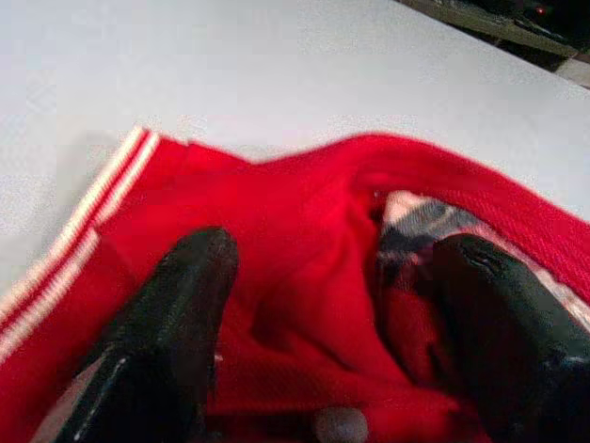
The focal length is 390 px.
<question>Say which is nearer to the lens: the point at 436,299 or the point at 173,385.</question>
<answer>point at 173,385</answer>
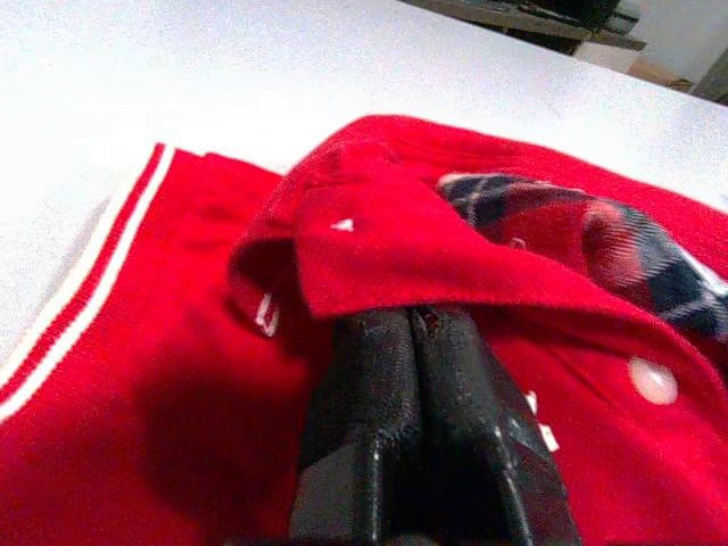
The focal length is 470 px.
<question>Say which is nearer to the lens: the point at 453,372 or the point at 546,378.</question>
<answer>point at 453,372</answer>
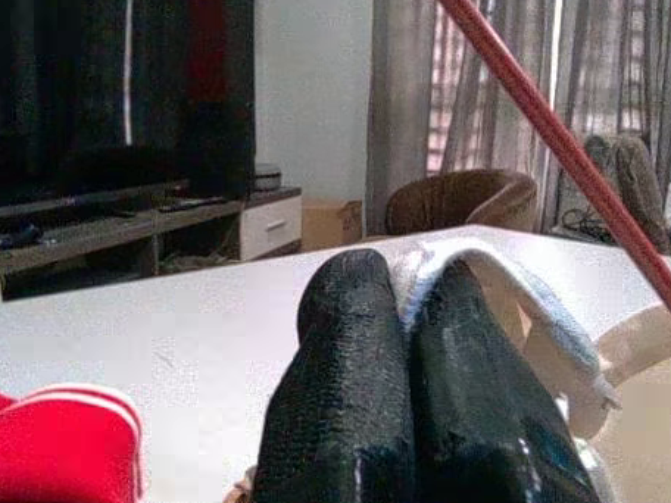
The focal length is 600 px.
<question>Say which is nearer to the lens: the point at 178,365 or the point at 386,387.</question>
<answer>point at 386,387</answer>
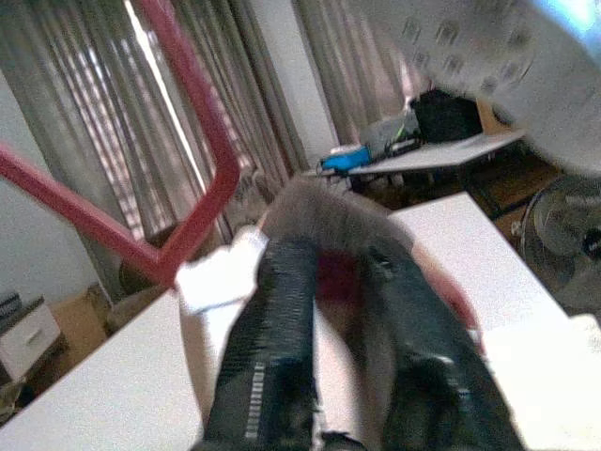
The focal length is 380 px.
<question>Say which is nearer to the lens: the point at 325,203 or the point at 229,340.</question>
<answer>point at 229,340</answer>
